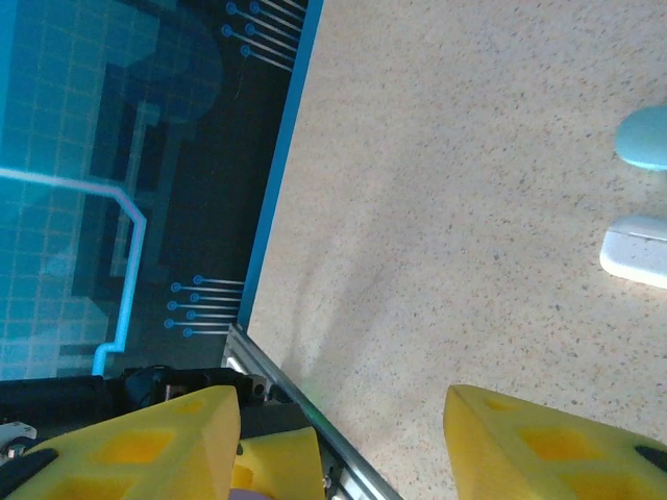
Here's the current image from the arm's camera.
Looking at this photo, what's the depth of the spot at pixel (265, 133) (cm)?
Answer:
roughly 78.3 centimeters
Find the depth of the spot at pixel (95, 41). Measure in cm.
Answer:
roughly 59.9 centimeters
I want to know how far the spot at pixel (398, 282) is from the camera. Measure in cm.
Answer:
roughly 48.3 centimeters
